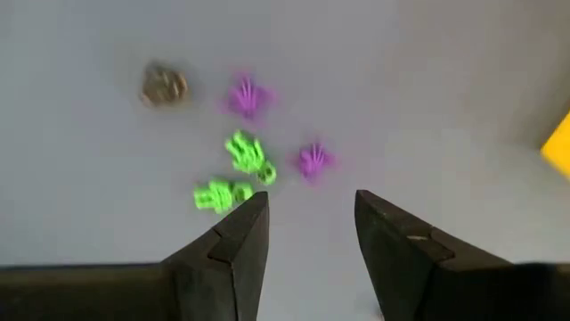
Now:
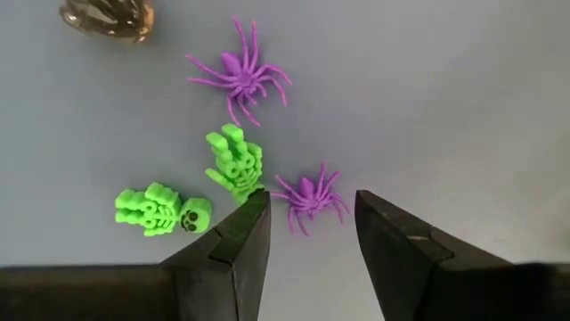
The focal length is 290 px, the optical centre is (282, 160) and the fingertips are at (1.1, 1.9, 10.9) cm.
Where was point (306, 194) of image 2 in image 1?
[307, 161]
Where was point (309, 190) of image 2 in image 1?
[308, 158]
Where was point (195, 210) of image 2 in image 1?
[241, 189]
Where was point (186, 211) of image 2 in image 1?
[236, 190]
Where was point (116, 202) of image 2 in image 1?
[194, 196]
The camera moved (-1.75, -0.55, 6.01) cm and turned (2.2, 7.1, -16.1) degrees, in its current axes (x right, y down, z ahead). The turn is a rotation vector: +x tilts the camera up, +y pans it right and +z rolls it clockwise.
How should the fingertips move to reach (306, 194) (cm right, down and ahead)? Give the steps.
Same point in image 1: (307, 161)
Lens distortion: small
Corrected for the turn = (307, 161) rotated by (-2.2, -7.1, 16.1) degrees = (269, 174)
Parallax in x = 269 - 306 = -37 px
Pixels from centre = 269 - 282 = -13 px
Depth = (focal length × move right - pixels from centre × move ahead) / parallax = (290 × (-1.75) - (-13) × 6.01) / (-37) = (-507.5 - (-78.13)) / (-37) = -429.37 / (-37) = 11.6 cm
Right of the camera = (x - centre x) × depth / focal length = (306 - 282) × 11.6 / 290 = 1.0 cm
Down from the camera = (y - centre y) × depth / focal length = (194 - 160) × 11.6 / 290 = 1.4 cm
Offset = (right, down, depth) - fingertips = (1.0, 1.4, 11.6) - (1.1, 1.9, 10.9) = (-0.1, -0.5, 0.7) cm
Would closing now pinch that exact spot? maybe
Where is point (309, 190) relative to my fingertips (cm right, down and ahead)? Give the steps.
Same point in image 1: (308, 158)
Lens distortion: small
Corrected for the turn = (308, 158) rotated by (-2.2, -7.1, 16.1) degrees = (270, 171)
Parallax in x = 270 - 309 = -39 px
Pixels from centre = 270 - 282 = -12 px
Depth = (focal length × move right - pixels from centre × move ahead) / parallax = (290 × (-1.75) - (-12) × 6.01) / (-39) = (-507.5 - (-72.12)) / (-39) = -435.38 / (-39) = 11.2 cm
Right of the camera = (x - centre x) × depth / focal length = (309 - 282) × 11.2 / 290 = 1.0 cm
Down from the camera = (y - centre y) × depth / focal length = (190 - 160) × 11.2 / 290 = 1.2 cm
Offset = (right, down, depth) - fingertips = (1.0, 1.2, 11.2) - (1.1, 1.9, 10.9) = (-0.1, -0.7, 0.3) cm
Would closing now pinch that exact spot? maybe
